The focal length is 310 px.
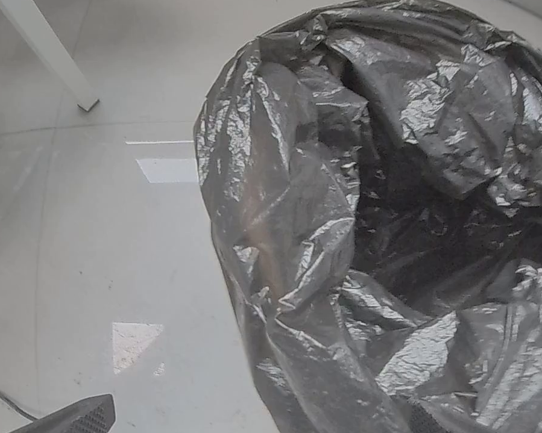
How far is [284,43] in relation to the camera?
12.3 cm

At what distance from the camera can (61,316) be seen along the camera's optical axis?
1.033 ft

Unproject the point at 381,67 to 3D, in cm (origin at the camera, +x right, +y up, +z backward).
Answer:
(5.2, 7.1, -13.8)

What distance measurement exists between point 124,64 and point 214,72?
0.14m

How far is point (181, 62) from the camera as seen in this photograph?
1.387 ft

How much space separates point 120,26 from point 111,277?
398mm

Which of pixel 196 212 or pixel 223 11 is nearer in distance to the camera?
pixel 196 212

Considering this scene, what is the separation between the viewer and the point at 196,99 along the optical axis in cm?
41.0

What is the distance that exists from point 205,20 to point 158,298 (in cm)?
42.4

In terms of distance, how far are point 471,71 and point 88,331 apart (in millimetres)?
431

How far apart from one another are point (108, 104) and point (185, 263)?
25.3cm

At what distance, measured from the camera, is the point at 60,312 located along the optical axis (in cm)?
31.6

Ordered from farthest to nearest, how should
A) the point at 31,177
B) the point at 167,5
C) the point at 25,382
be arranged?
the point at 167,5 → the point at 31,177 → the point at 25,382

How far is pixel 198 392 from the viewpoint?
0.31 m

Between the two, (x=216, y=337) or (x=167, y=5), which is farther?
(x=167, y=5)

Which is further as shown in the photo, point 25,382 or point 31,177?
point 31,177

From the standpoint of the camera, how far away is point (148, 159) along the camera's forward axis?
1.247 feet

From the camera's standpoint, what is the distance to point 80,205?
1.161 feet

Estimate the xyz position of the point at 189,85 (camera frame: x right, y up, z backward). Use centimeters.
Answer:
(-11.1, 18.5, -41.4)

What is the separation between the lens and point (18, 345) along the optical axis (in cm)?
29.5

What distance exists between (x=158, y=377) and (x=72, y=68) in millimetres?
386

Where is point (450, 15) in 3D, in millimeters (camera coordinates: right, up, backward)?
(106, 121, -155)

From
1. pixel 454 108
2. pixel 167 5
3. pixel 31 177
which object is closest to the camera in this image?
pixel 454 108
